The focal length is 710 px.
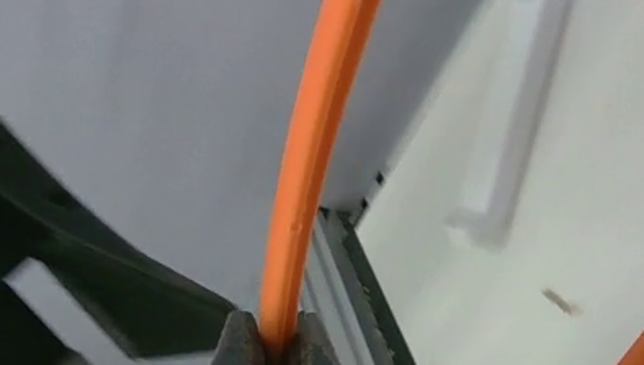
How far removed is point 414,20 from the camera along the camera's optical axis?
2.009ft

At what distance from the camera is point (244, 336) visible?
122 mm

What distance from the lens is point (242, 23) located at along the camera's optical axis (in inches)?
22.67

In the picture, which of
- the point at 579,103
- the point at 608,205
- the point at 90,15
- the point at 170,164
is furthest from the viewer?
the point at 170,164

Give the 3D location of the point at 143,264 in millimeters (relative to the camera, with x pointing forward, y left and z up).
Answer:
(207, 54, -24)

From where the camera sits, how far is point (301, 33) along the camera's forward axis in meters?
0.594

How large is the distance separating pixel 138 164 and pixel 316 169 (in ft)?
1.761

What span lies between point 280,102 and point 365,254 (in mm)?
152

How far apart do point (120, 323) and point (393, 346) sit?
33.3cm

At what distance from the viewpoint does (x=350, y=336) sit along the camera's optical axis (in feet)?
1.885

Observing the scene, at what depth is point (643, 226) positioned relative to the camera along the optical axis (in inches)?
14.34

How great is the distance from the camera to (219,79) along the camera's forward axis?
1.962ft

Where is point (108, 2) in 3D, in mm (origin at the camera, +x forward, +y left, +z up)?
(537, 161, 135)

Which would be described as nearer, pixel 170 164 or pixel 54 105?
pixel 54 105

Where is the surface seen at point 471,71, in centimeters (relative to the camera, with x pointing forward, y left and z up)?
(52.3, -10.6, 7.9)

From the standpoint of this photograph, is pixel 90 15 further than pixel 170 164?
No

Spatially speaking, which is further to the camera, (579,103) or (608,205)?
(579,103)

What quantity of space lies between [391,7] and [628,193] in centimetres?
29.1

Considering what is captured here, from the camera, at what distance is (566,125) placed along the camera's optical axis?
42.8cm

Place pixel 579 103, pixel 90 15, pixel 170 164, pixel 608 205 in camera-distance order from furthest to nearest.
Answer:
pixel 170 164 → pixel 90 15 → pixel 579 103 → pixel 608 205

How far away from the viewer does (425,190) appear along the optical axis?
537 millimetres

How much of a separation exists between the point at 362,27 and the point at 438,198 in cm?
42.4

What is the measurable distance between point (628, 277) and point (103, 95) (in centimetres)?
41.6
